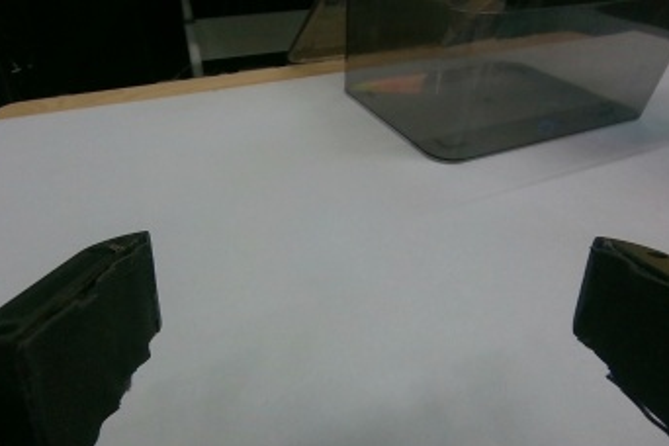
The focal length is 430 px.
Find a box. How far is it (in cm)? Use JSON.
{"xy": [501, 81], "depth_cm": 27.4}
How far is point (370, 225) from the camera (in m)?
0.25
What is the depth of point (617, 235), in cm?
24.5
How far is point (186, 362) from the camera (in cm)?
17.7
